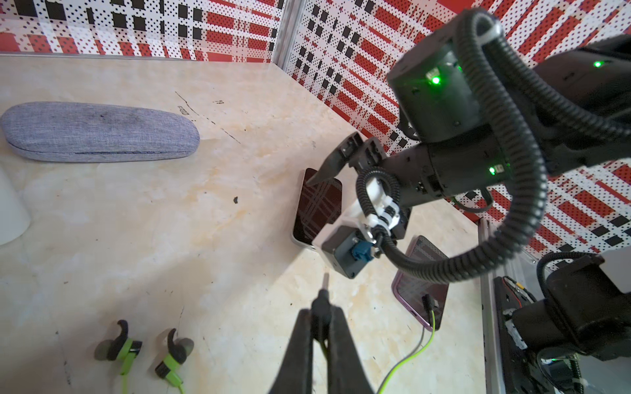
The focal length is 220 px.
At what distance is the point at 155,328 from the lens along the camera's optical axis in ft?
0.582

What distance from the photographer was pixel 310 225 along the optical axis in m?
0.314

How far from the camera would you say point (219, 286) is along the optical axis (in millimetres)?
217

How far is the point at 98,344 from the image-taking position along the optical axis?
159mm

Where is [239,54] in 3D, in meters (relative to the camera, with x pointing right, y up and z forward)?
(-0.215, 0.355, 0.599)

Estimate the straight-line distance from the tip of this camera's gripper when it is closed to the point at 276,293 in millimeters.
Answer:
155

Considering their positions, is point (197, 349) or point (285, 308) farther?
point (285, 308)

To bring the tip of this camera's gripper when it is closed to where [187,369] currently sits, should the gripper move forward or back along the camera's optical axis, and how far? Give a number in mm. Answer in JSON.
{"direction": "forward", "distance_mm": 75}

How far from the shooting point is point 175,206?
25.0cm

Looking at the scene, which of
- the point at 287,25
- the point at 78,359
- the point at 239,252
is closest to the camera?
the point at 78,359

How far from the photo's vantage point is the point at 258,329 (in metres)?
0.208

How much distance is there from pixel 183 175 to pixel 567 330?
0.524 metres

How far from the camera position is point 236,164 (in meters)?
0.333

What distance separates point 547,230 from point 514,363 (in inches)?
15.53

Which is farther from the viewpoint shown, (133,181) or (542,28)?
(542,28)

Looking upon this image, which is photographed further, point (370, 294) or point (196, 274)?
point (370, 294)

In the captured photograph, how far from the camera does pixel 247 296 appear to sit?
0.728 ft

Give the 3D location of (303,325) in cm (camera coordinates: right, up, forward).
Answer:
(-0.6, -4.5, 8.1)

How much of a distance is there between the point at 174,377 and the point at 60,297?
0.337 feet

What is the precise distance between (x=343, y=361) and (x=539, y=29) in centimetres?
64.3

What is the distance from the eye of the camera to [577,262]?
28.2 centimetres

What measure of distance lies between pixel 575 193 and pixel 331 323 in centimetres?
68.5

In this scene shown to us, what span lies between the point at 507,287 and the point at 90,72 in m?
0.759

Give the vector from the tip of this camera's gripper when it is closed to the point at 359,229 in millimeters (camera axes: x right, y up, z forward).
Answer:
(35, 22, 98)

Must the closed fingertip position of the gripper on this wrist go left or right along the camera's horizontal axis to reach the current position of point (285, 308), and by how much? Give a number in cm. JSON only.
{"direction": "left", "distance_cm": 3.5}

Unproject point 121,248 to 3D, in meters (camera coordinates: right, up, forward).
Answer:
(-0.181, -0.046, 0.202)

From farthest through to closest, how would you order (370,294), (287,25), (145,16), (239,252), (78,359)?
(287,25), (145,16), (370,294), (239,252), (78,359)
